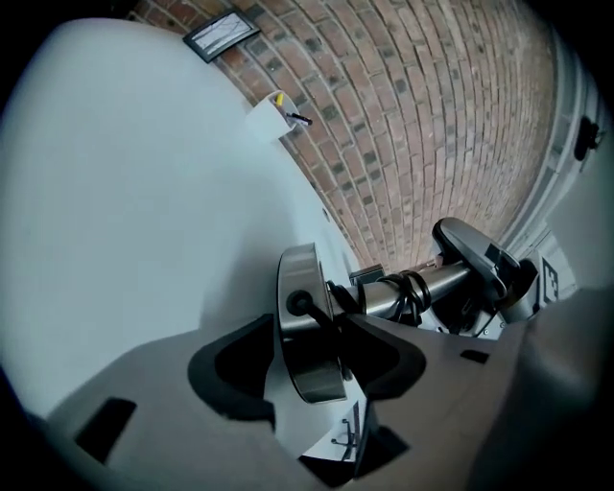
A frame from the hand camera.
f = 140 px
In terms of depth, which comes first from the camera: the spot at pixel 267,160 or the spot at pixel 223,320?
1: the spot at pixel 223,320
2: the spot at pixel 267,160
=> 1
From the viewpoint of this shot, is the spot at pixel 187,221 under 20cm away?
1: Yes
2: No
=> 1
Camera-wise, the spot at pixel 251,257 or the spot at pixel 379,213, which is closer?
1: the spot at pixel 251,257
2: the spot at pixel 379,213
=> 1
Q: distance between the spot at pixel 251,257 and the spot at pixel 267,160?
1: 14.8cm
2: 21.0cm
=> 2
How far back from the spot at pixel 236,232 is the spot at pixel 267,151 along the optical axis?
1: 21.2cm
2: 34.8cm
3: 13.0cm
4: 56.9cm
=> 3
